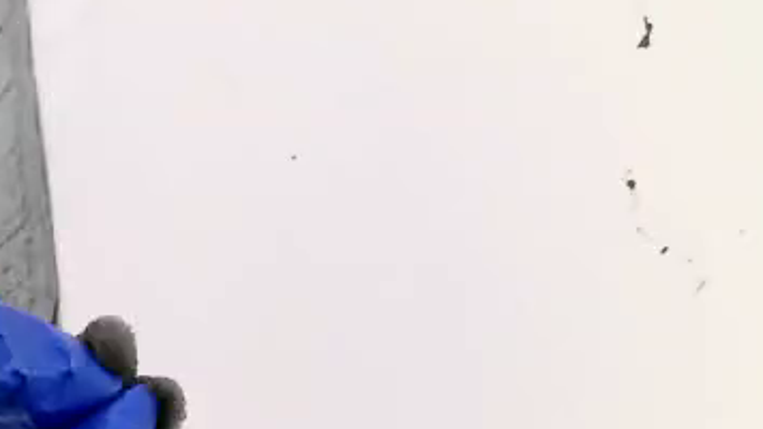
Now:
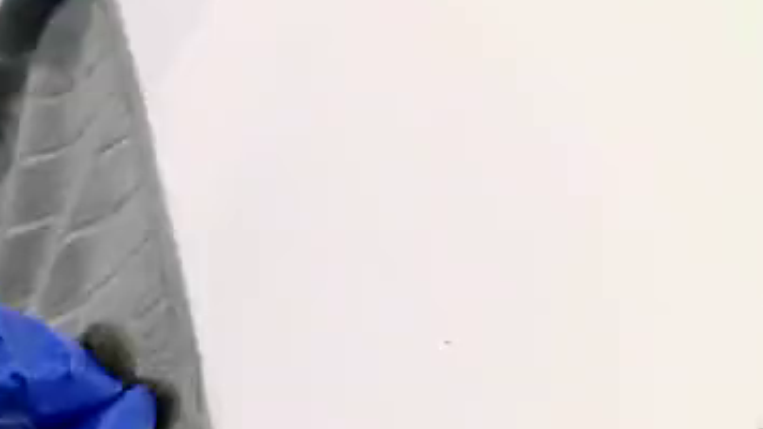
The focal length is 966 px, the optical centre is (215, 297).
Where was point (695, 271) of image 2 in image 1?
[554, 8]
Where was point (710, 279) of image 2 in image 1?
[571, 14]
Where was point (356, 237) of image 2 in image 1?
[203, 58]
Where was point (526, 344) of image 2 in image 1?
[373, 137]
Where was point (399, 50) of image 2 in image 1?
out of view
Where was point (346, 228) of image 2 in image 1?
[192, 52]
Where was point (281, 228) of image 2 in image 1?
[130, 68]
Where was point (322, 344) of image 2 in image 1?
[168, 185]
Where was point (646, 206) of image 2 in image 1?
out of view
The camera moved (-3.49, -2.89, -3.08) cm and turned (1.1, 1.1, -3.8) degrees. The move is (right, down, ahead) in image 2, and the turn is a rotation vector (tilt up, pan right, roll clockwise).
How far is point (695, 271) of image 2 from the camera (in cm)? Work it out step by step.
Match in image 1: (554, 8)
Lens distortion: small
Corrected for the turn = (554, 8) rotated by (-1.1, -1.1, 3.8) degrees = (549, 52)
Shift in y = 52 - 271 = -219 px
Pixels from centre = 52 - 297 = -245 px
Depth = (focal length · move down - pixels from centre · move ahead) / shift = (966 · (-2.89) - (-245) · (-3.08)) / (-219) = (-2791.74 - 754.6) / (-219) = -3546.34 / (-219) = 16.2 cm
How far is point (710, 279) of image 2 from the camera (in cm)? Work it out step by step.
Match in image 1: (571, 14)
Lens distortion: small
Corrected for the turn = (571, 14) rotated by (-1.1, -1.1, 3.8) degrees = (565, 59)
Shift in y = 59 - 279 = -220 px
Pixels from centre = 59 - 297 = -238 px
Depth = (focal length · move down - pixels from centre · move ahead) / shift = (966 · (-2.89) - (-238) · (-3.08)) / (-220) = (-2791.74 - 733.04) / (-220) = -3524.78 / (-220) = 16.0 cm
